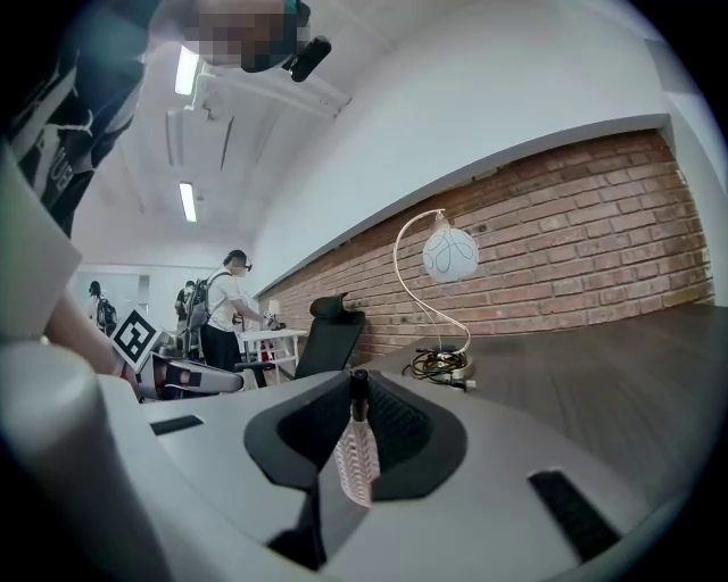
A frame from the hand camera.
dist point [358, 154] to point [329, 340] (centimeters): 127.0
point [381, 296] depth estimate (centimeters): 101.3
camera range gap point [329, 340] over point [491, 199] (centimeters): 47.8
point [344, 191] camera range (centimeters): 110.6
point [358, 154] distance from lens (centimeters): 100.0
